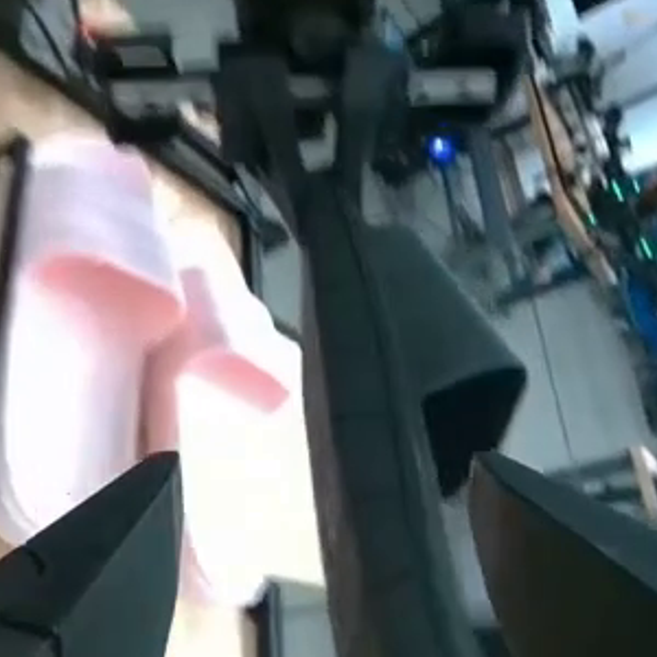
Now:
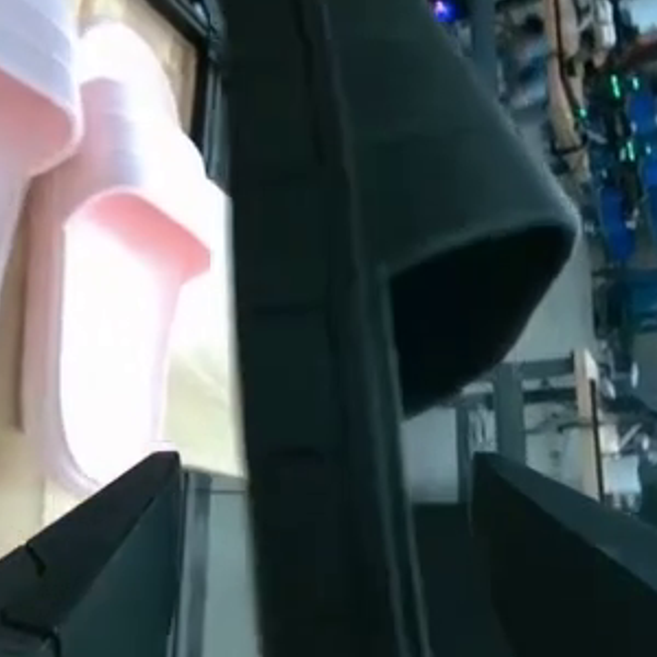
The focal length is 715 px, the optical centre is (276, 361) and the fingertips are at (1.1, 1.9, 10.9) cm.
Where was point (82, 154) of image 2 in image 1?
[183, 326]
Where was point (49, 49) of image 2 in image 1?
[157, 253]
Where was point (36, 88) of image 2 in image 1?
[153, 283]
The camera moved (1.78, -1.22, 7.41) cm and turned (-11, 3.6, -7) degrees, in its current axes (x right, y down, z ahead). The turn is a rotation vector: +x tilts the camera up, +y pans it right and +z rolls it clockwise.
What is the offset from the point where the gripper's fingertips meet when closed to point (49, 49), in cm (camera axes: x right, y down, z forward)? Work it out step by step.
Match in image 1: (157, 253)
Lens distortion: small
Corrected for the turn = (157, 253) rotated by (11, -3.6, 7) degrees = (127, 87)
Shift in x = 127 - 49 = 78 px
Pixels from centre = 127 - 276 = -149 px
Depth = (focal length * move right - pixels from centre * move ahead) / shift = (715 * 1.78 - (-149) * 7.41) / 78 = (1272.7 - (-1104.09)) / 78 = 2376.79 / 78 = 30.5 cm
Right of the camera = (x - centre x) * depth / focal length = (49 - 276) * 30.5 / 715 = -9.7 cm
Down from the camera = (y - centre y) * depth / focal length = (49 - 361) * 30.5 / 715 = -13.3 cm
From the fingertips = (right, down, depth) - fingertips = (-9.7, -13.3, 30.5) - (1.1, 1.9, 10.9) = (-10.8, -15.2, 19.6) cm
Between the fingers? no
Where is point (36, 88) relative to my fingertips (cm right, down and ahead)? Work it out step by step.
Match in image 1: (153, 283)
Lens distortion: small
Corrected for the turn = (153, 283) rotated by (11, -3.6, 7) degrees = (120, 119)
Shift in x = 120 - 36 = 84 px
Pixels from centre = 120 - 276 = -156 px
Depth = (focal length * move right - pixels from centre * move ahead) / shift = (715 * 1.78 - (-156) * 7.41) / 84 = (1272.7 - (-1155.96)) / 84 = 2428.66 / 84 = 28.9 cm
Right of the camera = (x - centre x) * depth / focal length = (36 - 276) * 28.9 / 715 = -9.7 cm
Down from the camera = (y - centre y) * depth / focal length = (88 - 361) * 28.9 / 715 = -11.0 cm
From the fingertips = (right, down, depth) - fingertips = (-9.7, -11.0, 28.9) - (1.1, 1.9, 10.9) = (-10.8, -12.9, 18.0) cm
Between the fingers? no
